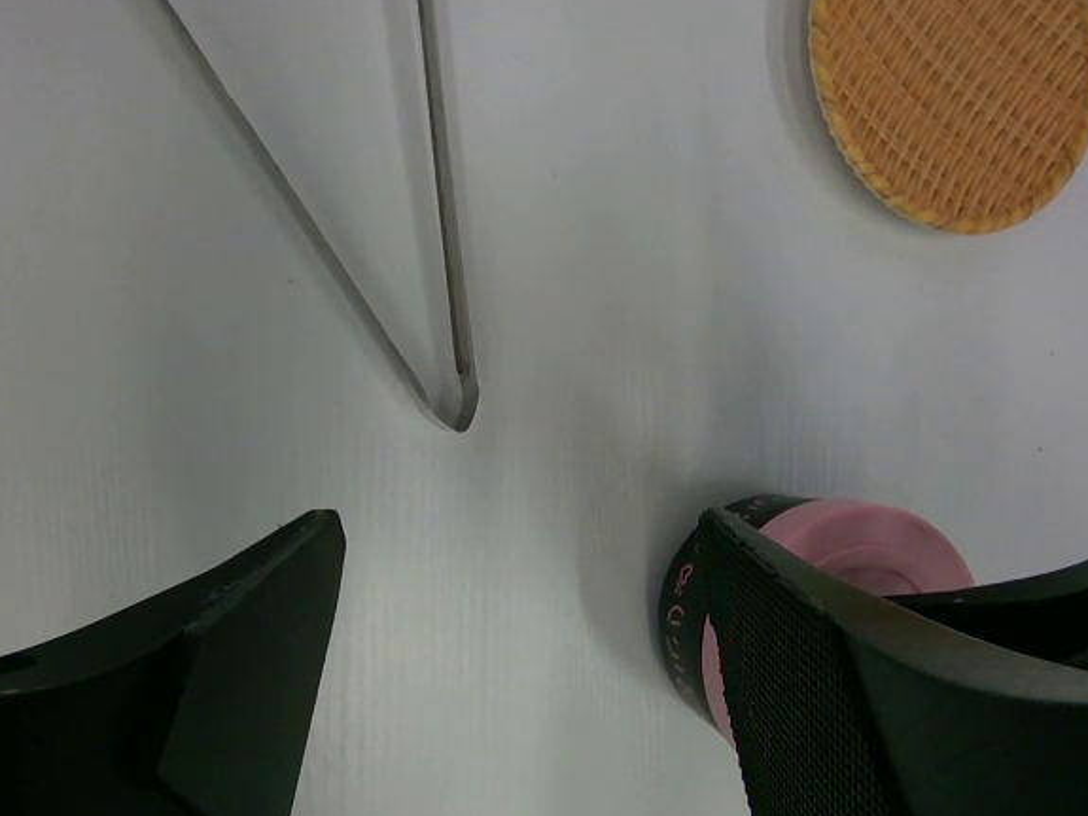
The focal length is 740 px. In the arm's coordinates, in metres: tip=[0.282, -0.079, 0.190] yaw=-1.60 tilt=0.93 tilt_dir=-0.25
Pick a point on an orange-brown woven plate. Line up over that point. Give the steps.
Orange-brown woven plate: at (956, 82)
Where the gripper would land: (407, 488)
Gap right in the image ≈ 0.280 m
Gap up in the image ≈ 0.203 m
Image right, in the arm's axes = (cos(yaw), sin(yaw)) = (cos(-1.60), sin(-1.60)) = (-0.029, -1.000)
Image up, in the arm's axes = (-sin(yaw), cos(yaw)) = (1.000, -0.029)
Move = gap right * image right + gap up * image up = 0.280 * (-0.029, -1.000) + 0.203 * (1.000, -0.029) = (0.195, -0.286) m
New position = tip + move = (0.282, -0.079) + (0.195, -0.286) = (0.477, -0.365) m
Length of the move = sqrt(0.195^2 + (-0.286)^2) = 0.346 m
Lined up already (within 0.02 m)? 0.346 >= 0.02, so no
